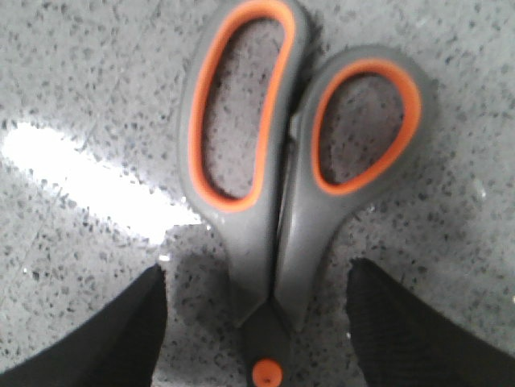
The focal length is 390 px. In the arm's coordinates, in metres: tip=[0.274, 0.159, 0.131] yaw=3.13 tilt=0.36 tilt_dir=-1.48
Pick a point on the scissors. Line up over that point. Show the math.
Scissors: at (276, 251)
Spot straight below the gripper: (263, 285)
Offset right in the picture ≈ 0.004 m
Offset up in the picture ≈ 0.010 m
Picture right, in the arm's axes = (cos(yaw), sin(yaw)) = (cos(3.13), sin(3.13)) = (-1.000, 0.012)
Picture up, in the arm's axes = (-sin(yaw), cos(yaw)) = (-0.012, -1.000)
Move = offset right × picture right + offset up × picture up = 0.004 × (-1.000, 0.012) + 0.010 × (-0.012, -1.000) = (-0.004, -0.010) m
New position = tip + move = (0.274, 0.159) + (-0.004, -0.010) = (0.270, 0.149) m
Length of the move = √((-0.004)² + (-0.010)²) = 0.011 m
Lined up before moving (within 0.02 m)? 0.011 < 0.02, so yes
